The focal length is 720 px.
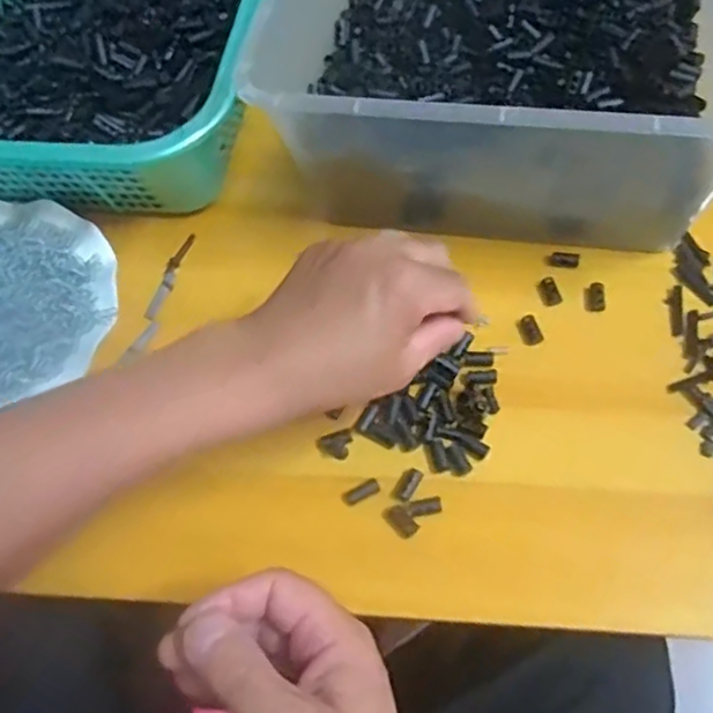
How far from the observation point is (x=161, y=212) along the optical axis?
0.521 metres

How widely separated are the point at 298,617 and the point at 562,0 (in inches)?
17.92

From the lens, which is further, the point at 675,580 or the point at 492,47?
the point at 492,47

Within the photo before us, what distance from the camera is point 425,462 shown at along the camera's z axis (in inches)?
16.76

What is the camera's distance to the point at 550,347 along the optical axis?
1.477 ft

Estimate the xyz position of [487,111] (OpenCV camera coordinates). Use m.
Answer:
(0.067, -0.126, 0.356)

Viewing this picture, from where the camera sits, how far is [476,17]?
1.705 ft

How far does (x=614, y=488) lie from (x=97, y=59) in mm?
481

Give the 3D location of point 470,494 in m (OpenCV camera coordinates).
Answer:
(0.067, 0.079, 0.419)

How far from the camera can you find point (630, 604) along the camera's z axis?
0.391m

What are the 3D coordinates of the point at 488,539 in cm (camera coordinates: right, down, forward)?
(7.6, 10.3, 41.2)

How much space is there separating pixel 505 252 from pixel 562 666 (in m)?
0.256

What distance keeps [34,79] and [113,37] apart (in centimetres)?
7.0

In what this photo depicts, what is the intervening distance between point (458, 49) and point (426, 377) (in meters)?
0.262

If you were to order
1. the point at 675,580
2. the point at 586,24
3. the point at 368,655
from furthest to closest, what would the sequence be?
1. the point at 586,24
2. the point at 675,580
3. the point at 368,655

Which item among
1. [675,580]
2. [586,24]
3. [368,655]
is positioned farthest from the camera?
[586,24]

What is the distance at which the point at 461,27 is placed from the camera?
0.531 metres

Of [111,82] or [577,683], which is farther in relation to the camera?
[111,82]

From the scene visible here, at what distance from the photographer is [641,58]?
18.78 inches

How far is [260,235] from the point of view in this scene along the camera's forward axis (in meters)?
0.523

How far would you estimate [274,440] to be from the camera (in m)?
0.446

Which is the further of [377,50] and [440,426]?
[377,50]

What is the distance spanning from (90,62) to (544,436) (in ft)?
1.407
